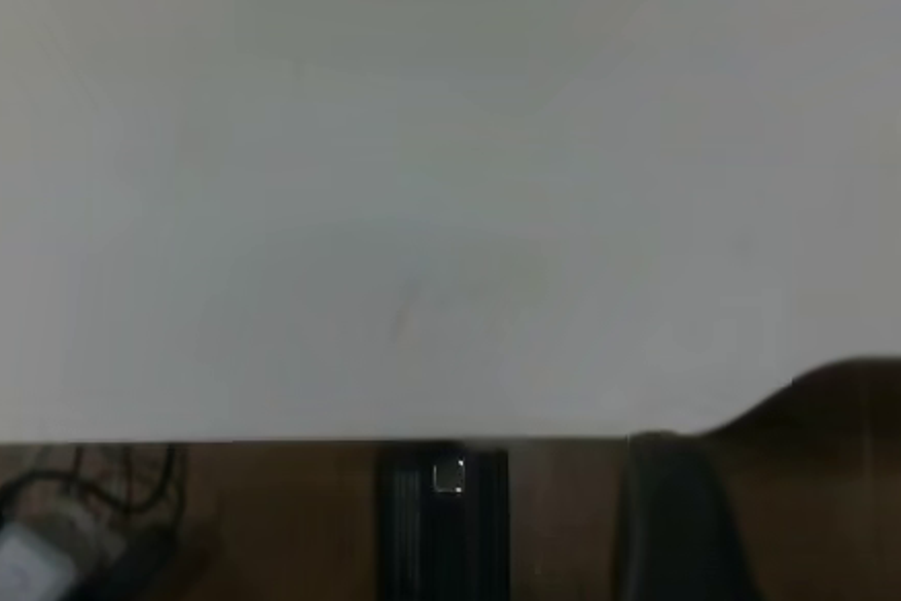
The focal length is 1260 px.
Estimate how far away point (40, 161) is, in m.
0.402
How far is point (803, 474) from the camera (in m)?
1.159
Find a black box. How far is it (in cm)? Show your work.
Pixel: (441, 573)
Opposite edges: (377, 579), (509, 579)
Size in pixels = 509 - 377 = 132 px
True size ≈ 12.2 cm
Depth = focal length · true size / size in pixels = 1260 · 12.2 / 132 = 116.5 cm
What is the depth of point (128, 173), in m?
0.401
